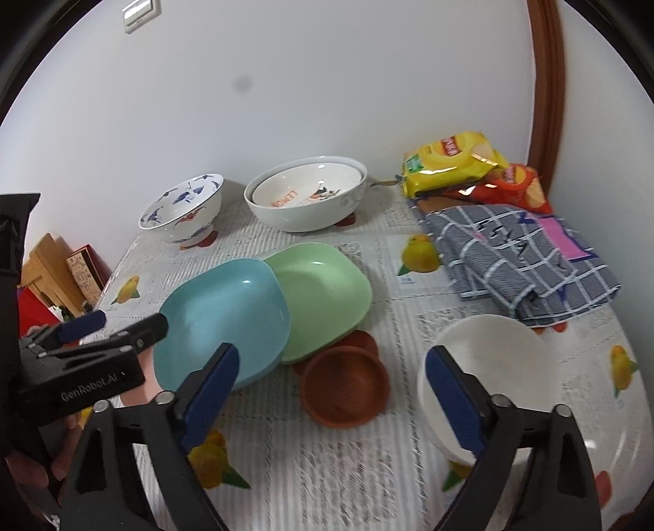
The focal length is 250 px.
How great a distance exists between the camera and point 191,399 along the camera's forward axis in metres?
0.068

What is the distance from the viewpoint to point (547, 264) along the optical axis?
23.7cm

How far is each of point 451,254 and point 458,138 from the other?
9.09 inches

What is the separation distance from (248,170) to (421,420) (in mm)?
499

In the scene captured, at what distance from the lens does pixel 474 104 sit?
356mm

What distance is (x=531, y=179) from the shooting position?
0.301 m

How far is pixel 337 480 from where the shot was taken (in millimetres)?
153

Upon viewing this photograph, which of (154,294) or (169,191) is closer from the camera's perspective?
(154,294)

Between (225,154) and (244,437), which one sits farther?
(225,154)

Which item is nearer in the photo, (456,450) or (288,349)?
(456,450)

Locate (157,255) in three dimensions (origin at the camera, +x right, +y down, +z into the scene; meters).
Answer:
(-0.342, -0.045, 0.406)

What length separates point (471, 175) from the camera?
326 mm

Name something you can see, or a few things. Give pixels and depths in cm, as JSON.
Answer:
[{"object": "plain white bowl", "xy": [487, 368], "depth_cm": 18.5}, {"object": "folded grey checked cloth", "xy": [519, 249], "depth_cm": 25.9}, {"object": "brown saucer", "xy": [346, 386], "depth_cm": 20.6}]

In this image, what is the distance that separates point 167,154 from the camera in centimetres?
40.2

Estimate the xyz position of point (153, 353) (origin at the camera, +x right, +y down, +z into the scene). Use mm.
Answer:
(-167, 71, 184)

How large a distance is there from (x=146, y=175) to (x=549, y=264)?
76.1 cm

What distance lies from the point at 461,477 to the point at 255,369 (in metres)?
0.191

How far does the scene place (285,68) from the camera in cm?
32.0
